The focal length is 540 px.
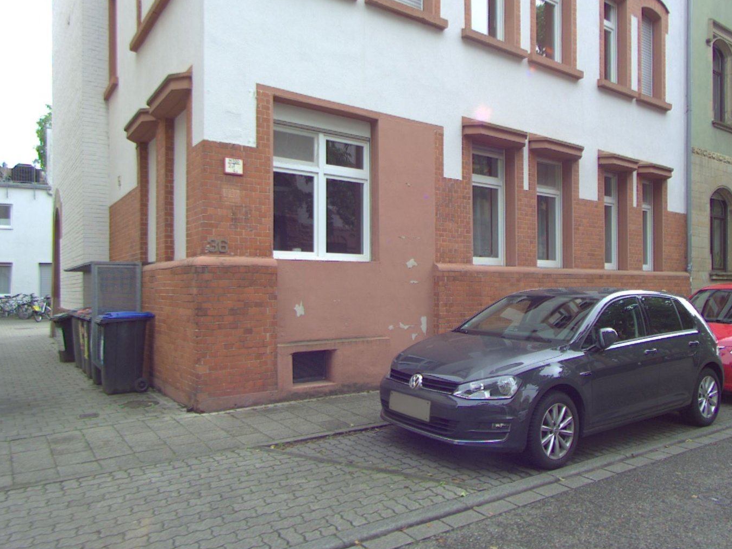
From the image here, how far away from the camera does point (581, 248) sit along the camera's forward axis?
34.3 ft

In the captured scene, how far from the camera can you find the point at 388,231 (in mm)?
7706

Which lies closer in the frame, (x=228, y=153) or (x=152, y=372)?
(x=228, y=153)

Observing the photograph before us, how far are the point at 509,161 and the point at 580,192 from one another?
204 centimetres

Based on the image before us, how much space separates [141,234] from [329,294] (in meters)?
3.69

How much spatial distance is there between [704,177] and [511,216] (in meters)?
7.33

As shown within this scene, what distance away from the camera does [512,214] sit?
9.30 meters

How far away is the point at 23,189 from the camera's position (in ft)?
91.7

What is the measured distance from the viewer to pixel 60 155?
42.1 ft

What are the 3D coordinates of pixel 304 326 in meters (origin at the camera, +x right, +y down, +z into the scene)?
(-0.81, 0.64, 6.88)

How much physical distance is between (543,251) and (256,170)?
646cm

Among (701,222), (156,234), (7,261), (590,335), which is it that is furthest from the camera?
(7,261)

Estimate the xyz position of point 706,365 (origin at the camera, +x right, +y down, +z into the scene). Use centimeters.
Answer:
(371, 96, 597)

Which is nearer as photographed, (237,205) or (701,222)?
(237,205)

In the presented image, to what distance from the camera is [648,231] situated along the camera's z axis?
40.4ft

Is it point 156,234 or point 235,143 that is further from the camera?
point 156,234

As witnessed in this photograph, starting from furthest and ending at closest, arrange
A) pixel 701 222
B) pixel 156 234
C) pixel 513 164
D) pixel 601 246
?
pixel 701 222 > pixel 601 246 > pixel 513 164 > pixel 156 234

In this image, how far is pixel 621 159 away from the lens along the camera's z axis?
11.0m

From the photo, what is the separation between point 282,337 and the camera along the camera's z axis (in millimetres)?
6662

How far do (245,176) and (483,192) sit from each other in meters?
4.88

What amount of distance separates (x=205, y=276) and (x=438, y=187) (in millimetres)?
3928

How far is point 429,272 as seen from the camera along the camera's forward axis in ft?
26.7

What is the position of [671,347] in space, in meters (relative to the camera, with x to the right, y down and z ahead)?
(3.05, 0.71, 5.47)
